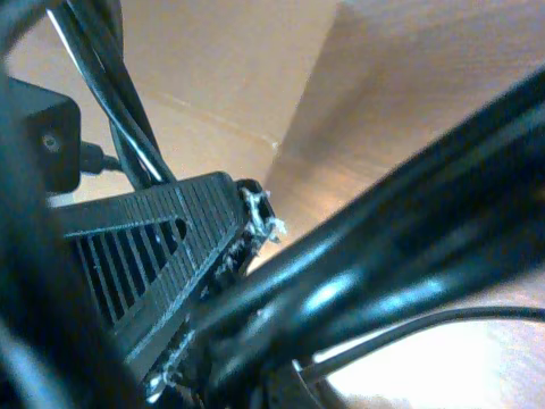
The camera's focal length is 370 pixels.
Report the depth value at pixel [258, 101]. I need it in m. Roughly 0.98 m from the viewpoint.
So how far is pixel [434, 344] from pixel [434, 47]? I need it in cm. Close to 45 cm.
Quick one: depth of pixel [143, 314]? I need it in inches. Around 4 in.
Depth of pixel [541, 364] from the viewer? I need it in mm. Pixel [541, 364] sits about 348 mm away.
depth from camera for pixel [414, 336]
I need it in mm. Its depth is about 469 mm.
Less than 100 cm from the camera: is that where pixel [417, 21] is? yes
